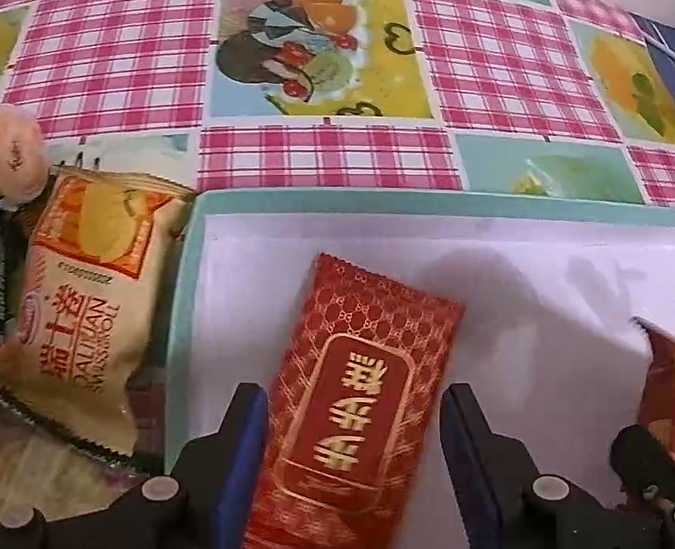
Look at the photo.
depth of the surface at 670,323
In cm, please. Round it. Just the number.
20
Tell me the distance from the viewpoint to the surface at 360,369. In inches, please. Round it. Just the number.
6
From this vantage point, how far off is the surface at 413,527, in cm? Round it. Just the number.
15
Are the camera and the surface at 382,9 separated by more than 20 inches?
No
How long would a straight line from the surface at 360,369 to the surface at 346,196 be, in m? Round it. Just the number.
0.06
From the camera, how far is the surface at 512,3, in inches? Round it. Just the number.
11
